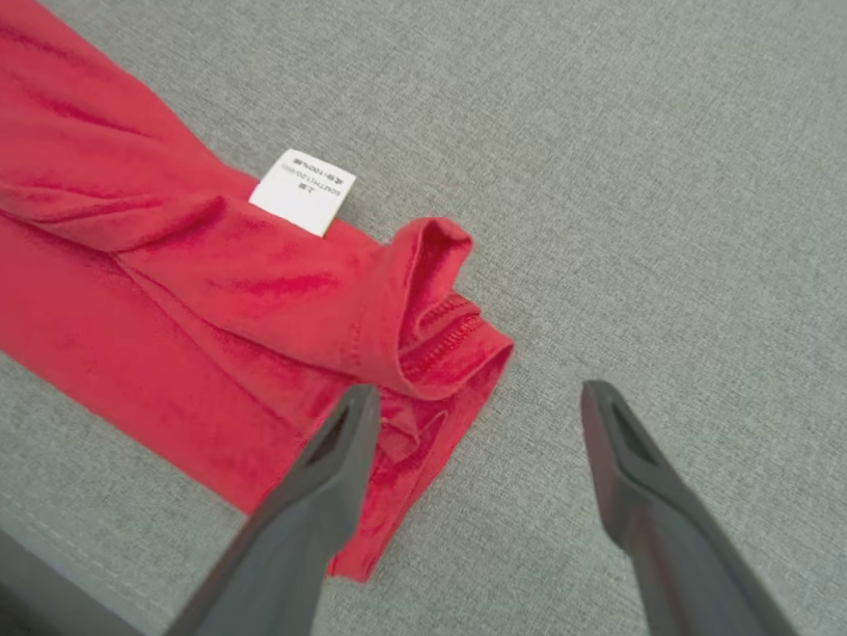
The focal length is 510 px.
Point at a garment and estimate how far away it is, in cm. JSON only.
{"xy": [55, 191], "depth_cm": 16.5}
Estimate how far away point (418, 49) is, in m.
0.226
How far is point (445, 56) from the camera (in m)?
0.227
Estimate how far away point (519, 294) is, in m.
0.202
